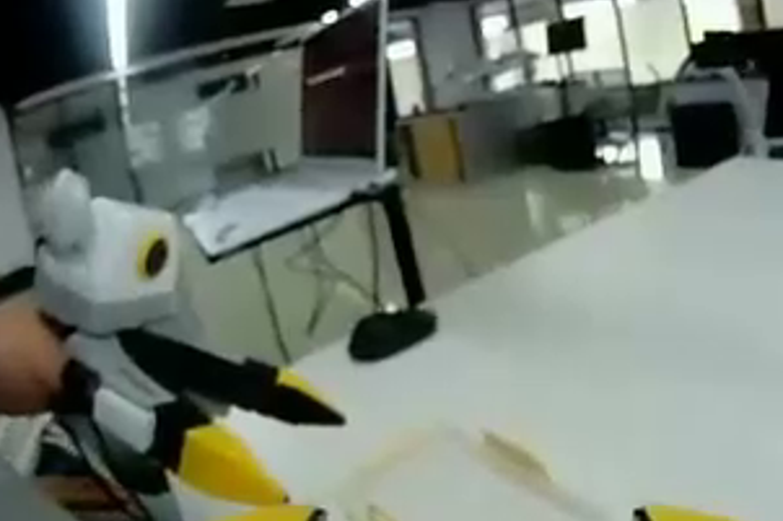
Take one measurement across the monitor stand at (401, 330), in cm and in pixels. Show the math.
Physical size ~ 9.7 cm
Opposite edges: (348, 344), (436, 322)
Apparent size = sqrt((436 - 348)**2 + (344 - 322)**2) = 91 px
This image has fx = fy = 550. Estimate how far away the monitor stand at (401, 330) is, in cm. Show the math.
Distance from the camera = focal length * physical size / apparent size = 550 * 9.7 / 91 = 58.6 cm
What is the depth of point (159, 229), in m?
0.260
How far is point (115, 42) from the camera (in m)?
4.350
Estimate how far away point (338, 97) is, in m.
0.784
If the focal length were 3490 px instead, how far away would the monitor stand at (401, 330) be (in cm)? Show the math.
Distance from the camera = focal length * physical size / apparent size = 3490 * 9.7 / 91 = 372.0 cm
